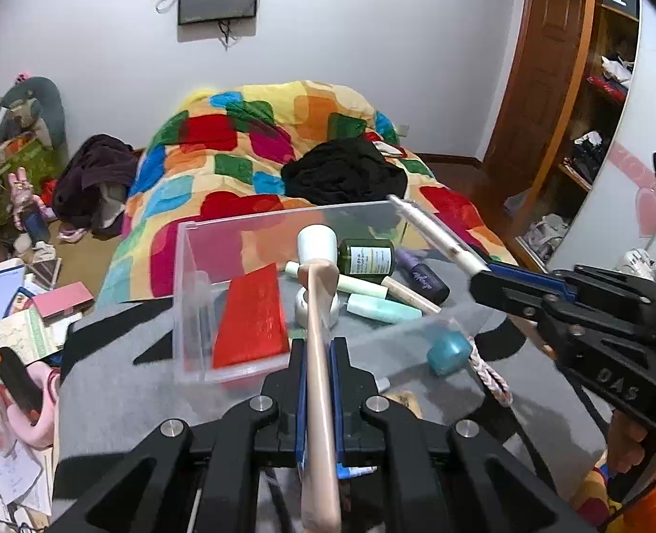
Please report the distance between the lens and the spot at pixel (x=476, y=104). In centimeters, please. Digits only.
185
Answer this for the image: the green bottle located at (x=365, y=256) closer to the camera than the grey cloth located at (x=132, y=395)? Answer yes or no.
No.
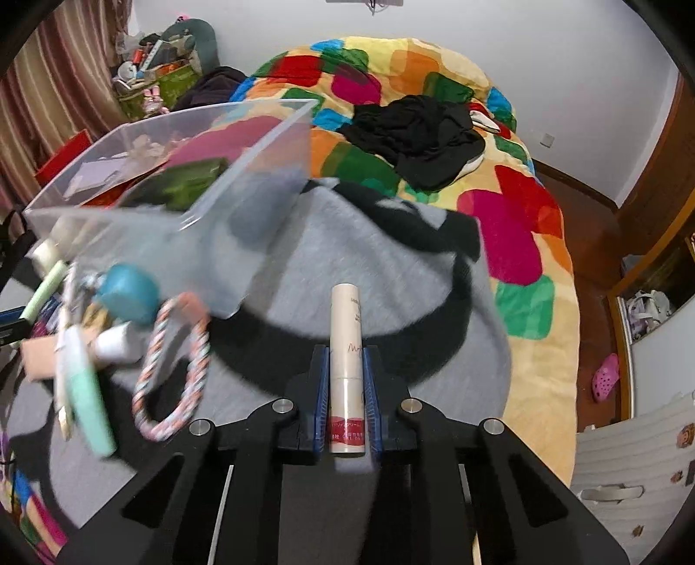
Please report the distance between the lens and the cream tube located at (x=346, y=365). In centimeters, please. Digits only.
11
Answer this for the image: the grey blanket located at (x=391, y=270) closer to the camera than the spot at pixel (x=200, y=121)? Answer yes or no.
Yes.
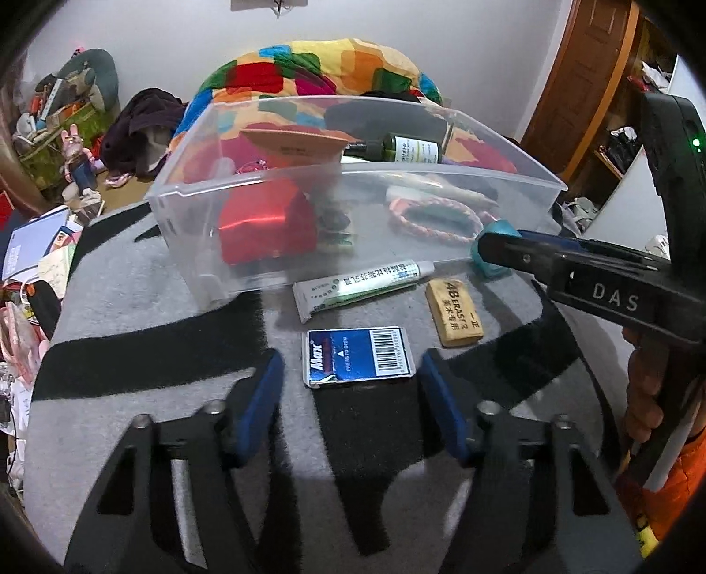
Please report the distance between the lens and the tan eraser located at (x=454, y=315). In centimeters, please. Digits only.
14
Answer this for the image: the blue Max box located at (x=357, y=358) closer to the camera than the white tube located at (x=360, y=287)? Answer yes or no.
Yes.
